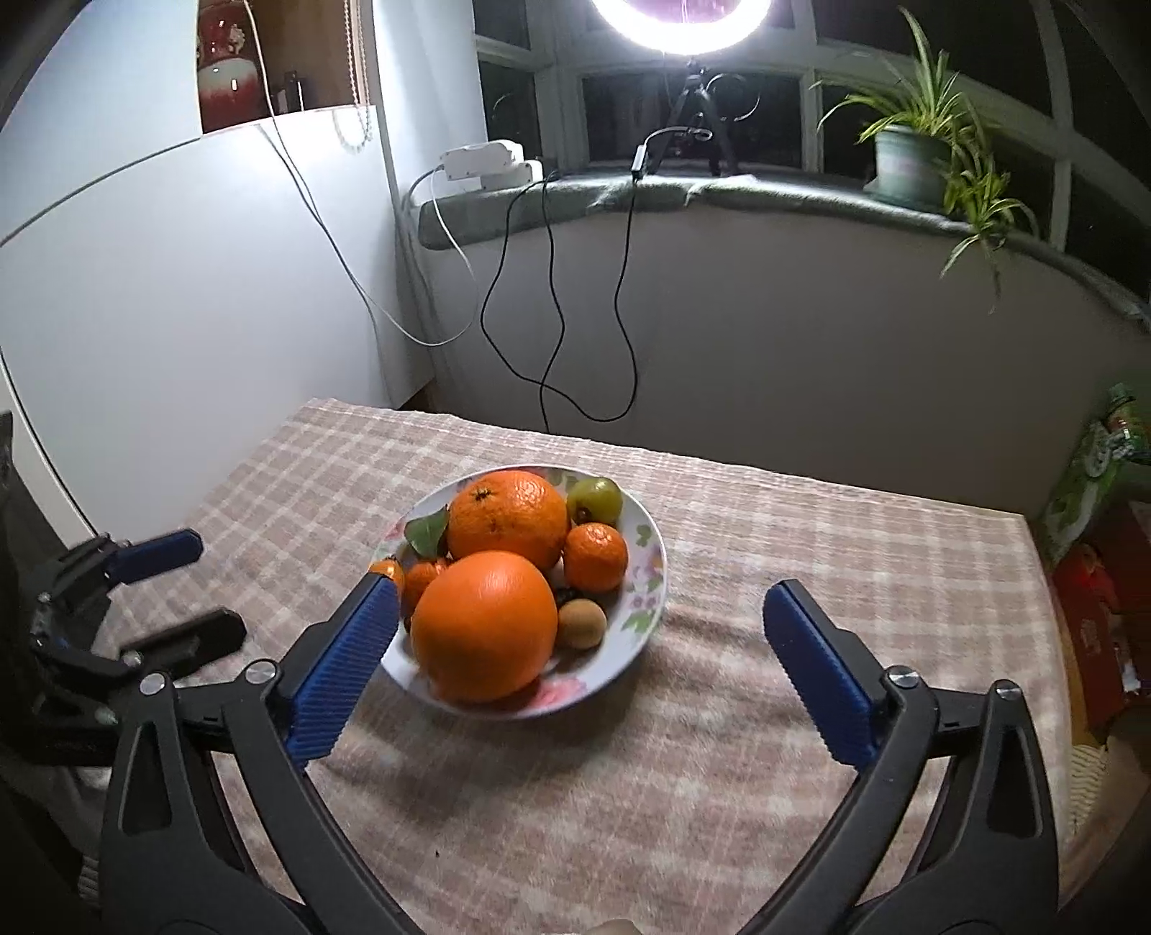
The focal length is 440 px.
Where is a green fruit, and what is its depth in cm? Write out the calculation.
Position in the image: (597, 498)
Endpoints: (567, 500), (622, 502)
Size in the image = sqrt((622 - 567)**2 + (502 - 500)**2) = 55 px
True size ~ 3.2 cm
Depth = focal length * true size / size in the image = 440 * 3.2 / 55 = 25.6 cm
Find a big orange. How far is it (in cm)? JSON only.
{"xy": [485, 621], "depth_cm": 16.9}
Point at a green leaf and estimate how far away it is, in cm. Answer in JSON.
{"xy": [425, 531], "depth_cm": 24.9}
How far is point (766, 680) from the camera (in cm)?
19.9
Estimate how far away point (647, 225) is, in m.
0.494
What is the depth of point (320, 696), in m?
0.065
